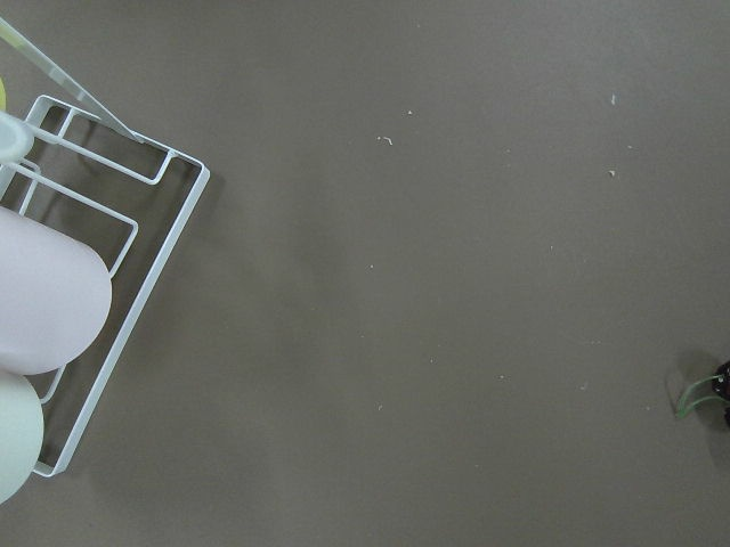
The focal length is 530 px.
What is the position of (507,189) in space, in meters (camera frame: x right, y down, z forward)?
(0.099, -0.061, 0.371)

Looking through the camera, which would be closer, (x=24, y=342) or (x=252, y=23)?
(x=24, y=342)

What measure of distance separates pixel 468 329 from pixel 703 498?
0.19 meters

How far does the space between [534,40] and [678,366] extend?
9.84 inches

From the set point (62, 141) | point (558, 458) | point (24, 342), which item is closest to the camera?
point (24, 342)

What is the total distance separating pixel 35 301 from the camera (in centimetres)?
23.6

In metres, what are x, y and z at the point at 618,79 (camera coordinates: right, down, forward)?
(0.183, -0.143, 0.382)

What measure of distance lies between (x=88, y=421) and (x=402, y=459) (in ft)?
0.68

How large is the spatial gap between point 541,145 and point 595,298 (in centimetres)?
11.3

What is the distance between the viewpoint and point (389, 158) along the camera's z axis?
0.37 meters

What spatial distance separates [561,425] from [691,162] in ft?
0.68

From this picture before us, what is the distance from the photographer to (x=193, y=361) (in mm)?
354

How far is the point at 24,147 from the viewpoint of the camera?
212 mm

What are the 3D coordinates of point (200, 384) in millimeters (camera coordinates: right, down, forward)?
(-110, 72, 352)

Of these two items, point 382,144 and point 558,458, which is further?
point 382,144

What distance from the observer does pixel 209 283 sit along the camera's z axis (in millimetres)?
361

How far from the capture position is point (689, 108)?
1.244 feet

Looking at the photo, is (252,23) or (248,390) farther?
(252,23)

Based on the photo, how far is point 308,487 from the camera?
1.124ft

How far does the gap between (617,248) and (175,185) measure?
30.9 cm

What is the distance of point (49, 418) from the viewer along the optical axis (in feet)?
1.14

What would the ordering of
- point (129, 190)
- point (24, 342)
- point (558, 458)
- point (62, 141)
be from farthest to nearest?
point (129, 190) > point (558, 458) > point (62, 141) > point (24, 342)

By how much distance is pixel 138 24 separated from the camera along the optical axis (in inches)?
15.26
